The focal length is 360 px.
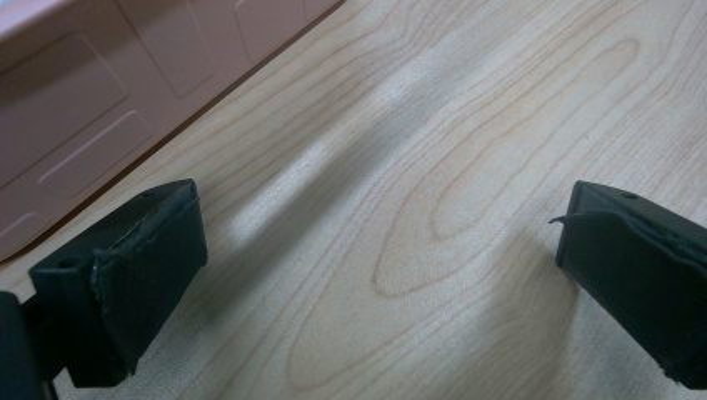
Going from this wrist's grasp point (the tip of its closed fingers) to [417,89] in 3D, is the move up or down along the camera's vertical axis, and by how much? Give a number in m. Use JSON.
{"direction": "up", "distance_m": 0.038}

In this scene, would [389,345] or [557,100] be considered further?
[557,100]

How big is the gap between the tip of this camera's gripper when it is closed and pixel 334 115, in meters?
0.033

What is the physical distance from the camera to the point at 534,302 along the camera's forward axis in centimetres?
9.2

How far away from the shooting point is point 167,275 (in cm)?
7.0

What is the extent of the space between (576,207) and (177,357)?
99 millimetres

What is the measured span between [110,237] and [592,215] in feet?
0.302

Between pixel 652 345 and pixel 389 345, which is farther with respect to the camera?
pixel 389 345

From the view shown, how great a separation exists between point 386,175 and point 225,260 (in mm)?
50

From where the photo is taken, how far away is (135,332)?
0.200 ft

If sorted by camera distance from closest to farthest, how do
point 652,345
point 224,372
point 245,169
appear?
point 652,345 → point 224,372 → point 245,169

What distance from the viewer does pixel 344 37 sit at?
0.126 metres

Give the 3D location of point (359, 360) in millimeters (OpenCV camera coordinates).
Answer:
(1, 38, 86)

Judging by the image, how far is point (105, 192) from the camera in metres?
0.102

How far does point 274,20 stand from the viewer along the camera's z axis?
0.108 metres

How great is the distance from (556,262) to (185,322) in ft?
0.317

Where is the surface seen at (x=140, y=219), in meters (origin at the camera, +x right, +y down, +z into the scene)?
(-0.039, 0.003, 0.066)

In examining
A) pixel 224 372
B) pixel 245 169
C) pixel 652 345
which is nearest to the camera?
pixel 652 345

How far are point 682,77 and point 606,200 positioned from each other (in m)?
0.086

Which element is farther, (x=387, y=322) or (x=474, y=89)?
(x=474, y=89)

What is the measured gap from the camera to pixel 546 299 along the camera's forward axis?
9.2 cm

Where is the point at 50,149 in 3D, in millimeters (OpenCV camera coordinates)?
(-67, -11, 79)

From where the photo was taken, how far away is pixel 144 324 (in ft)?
0.208

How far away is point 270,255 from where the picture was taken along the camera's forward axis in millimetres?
96

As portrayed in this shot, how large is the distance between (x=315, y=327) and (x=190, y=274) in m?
0.032

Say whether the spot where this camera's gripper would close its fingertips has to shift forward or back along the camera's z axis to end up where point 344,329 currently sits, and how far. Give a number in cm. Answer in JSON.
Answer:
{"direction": "back", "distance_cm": 2.3}

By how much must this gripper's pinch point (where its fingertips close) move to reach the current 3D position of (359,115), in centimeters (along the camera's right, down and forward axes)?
(-0.8, -2.8, 0.2)
